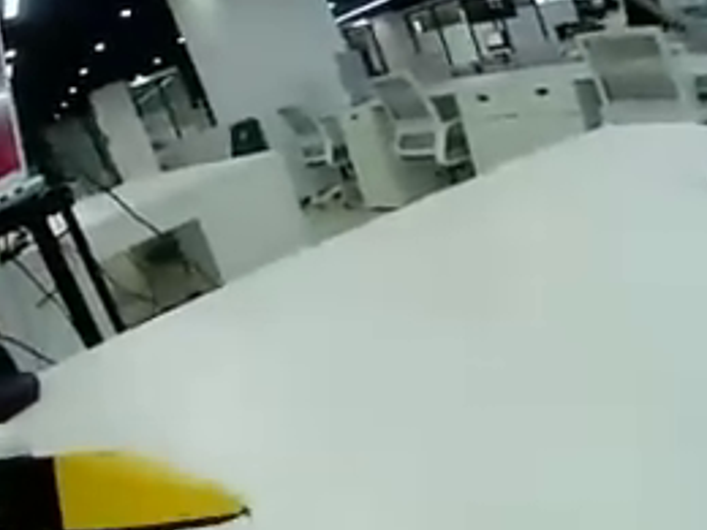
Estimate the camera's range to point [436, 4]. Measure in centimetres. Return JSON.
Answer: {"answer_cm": 542.0}
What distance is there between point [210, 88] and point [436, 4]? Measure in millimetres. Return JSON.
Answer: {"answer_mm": 2479}
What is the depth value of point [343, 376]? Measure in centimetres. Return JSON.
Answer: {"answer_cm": 34.4}
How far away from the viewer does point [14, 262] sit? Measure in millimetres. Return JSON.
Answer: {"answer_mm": 1628}
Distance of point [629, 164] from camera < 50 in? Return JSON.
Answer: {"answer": true}
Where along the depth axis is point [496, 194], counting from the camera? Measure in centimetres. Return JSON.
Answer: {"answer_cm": 66.9}
